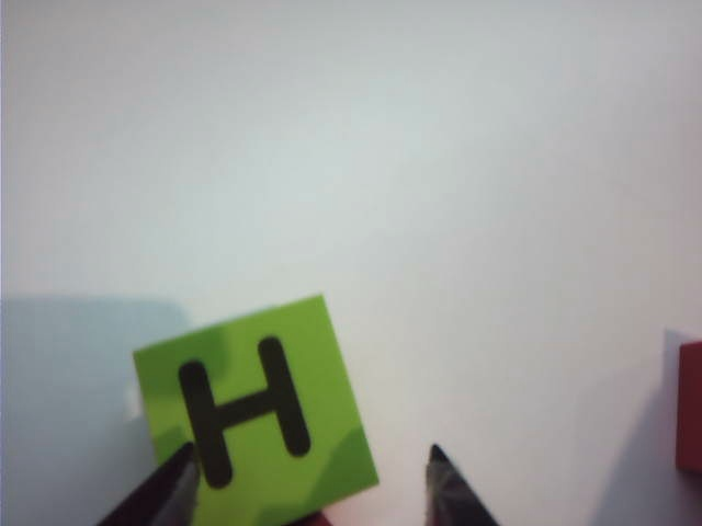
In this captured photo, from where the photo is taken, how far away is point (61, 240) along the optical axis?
17.3 centimetres

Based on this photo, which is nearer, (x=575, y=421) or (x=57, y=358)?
(x=57, y=358)

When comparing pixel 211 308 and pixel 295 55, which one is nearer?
pixel 211 308

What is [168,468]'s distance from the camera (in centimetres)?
8.5

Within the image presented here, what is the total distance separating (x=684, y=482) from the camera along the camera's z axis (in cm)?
19.7

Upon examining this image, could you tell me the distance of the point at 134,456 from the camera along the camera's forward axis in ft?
0.523

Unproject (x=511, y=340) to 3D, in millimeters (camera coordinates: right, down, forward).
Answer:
(60, 30, 198)

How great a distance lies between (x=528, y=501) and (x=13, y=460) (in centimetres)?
17.2

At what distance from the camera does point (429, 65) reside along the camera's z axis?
0.746ft

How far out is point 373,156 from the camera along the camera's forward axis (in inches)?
8.21

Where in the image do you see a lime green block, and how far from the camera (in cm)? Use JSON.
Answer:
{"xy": [253, 400], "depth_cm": 12.5}

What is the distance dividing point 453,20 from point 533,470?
20.1 centimetres

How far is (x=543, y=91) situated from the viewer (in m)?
0.238

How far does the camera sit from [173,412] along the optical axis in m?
0.120

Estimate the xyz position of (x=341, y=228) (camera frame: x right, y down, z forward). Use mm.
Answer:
(-7, -14, 196)

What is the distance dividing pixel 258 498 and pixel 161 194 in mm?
116

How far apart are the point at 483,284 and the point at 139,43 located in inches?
6.63

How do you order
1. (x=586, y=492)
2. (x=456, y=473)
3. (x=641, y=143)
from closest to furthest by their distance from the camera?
(x=456, y=473), (x=586, y=492), (x=641, y=143)
